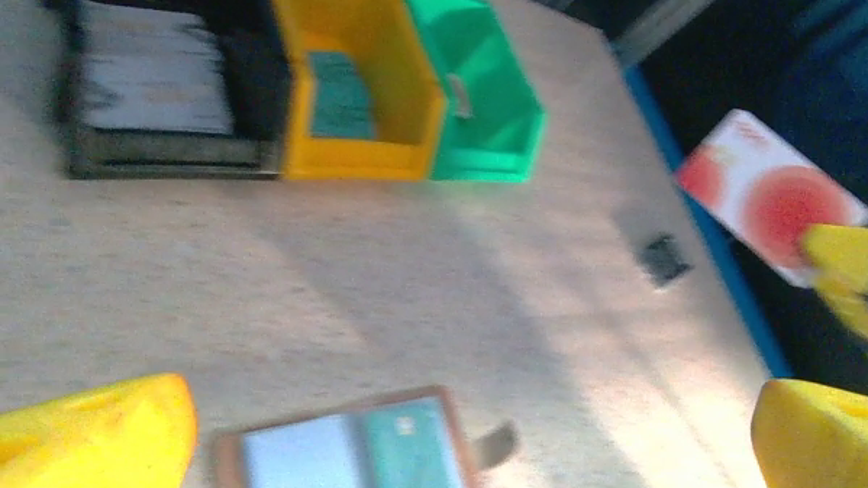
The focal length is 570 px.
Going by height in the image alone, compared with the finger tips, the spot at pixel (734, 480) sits lower.
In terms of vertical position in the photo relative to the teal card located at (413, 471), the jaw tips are further up.
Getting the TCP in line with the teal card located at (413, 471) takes 1.4 inches to the left and 8.9 inches down.
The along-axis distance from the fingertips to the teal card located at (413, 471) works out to 6.3 inches.
